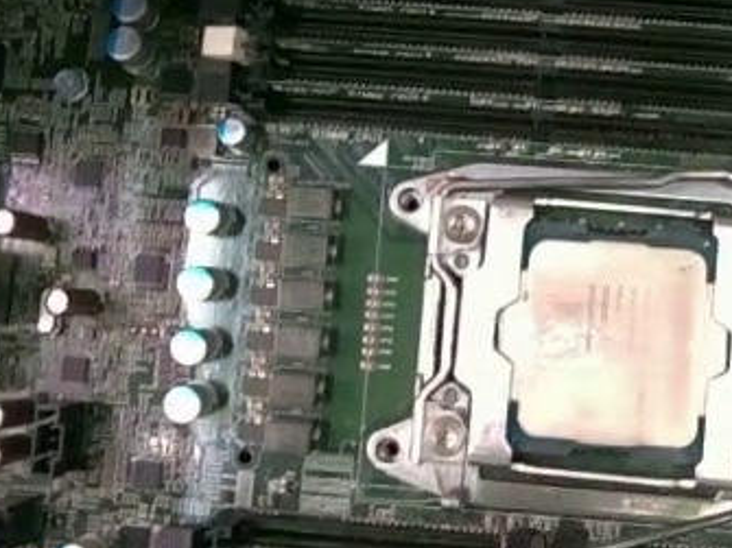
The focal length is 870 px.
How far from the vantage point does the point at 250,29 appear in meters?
0.19

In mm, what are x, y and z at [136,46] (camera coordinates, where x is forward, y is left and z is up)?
(202, 51, 51)

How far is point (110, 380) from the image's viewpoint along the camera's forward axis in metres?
0.21

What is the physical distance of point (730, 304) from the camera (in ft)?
0.59

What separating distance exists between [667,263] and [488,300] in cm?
4.0

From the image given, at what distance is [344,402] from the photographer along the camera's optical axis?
0.20 m

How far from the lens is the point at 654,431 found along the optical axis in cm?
18.1

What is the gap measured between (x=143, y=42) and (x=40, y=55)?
0.03 meters

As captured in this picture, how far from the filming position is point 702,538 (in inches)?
7.21

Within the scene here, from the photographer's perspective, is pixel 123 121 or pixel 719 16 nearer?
pixel 719 16

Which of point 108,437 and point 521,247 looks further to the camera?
point 108,437

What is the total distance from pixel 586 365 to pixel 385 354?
0.148 feet

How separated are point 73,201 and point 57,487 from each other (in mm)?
65

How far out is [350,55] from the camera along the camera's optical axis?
7.83 inches

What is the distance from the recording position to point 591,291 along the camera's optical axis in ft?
0.60

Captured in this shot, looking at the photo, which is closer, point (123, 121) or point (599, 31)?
point (599, 31)

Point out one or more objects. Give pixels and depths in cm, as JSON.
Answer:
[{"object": "metal-framed socket", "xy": [451, 328], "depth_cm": 19.1}, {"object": "cpu", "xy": [608, 348], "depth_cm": 18.3}, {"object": "thin metal lever", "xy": [669, 527], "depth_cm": 18.4}]

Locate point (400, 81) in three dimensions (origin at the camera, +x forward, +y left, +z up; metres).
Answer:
(0.198, -0.008, 0.044)
